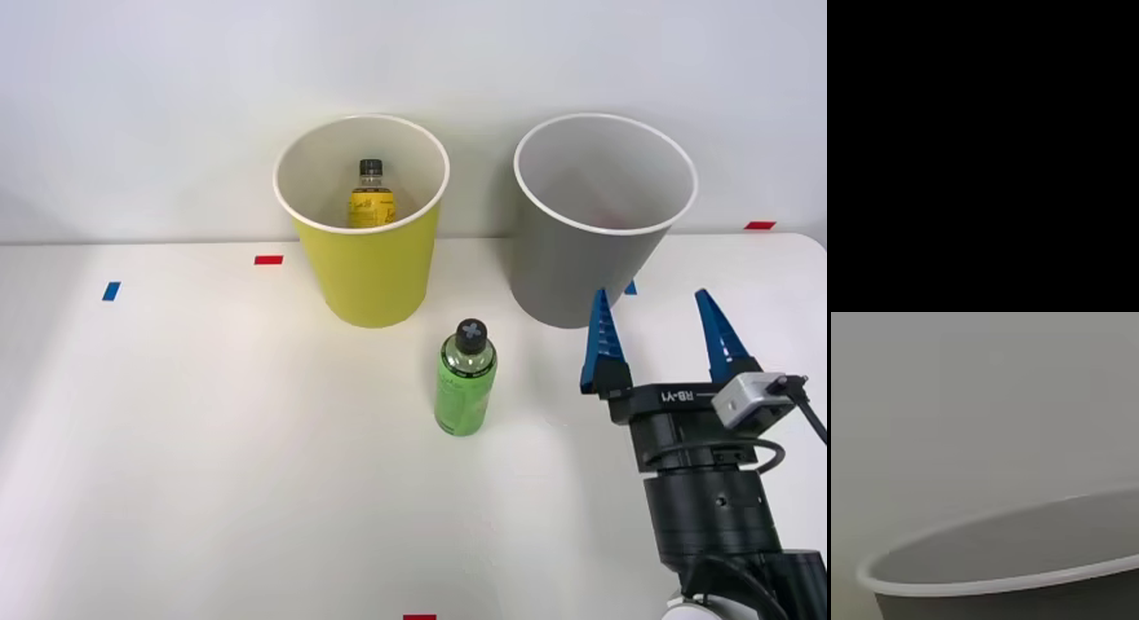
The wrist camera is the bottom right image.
Check which of the spot at (1067, 596) and the spot at (1024, 558) is farther from the camera. Answer: The spot at (1024, 558)
From where the camera stands, is the spot at (1097, 422) or the spot at (1103, 587) closer? Answer: The spot at (1103, 587)
If I'm looking through this camera, how far away is the spot at (1059, 397)? Answer: 0.407 m
How far is the spot at (1105, 484) from me, looking through this camera? Answer: 0.407 m
Please report the distance between the lens and the spot at (1075, 482). Answer: 0.412 m
What is the true 3D distance from the spot at (1075, 482) to the spot at (1067, 596)? Answer: 0.203 m
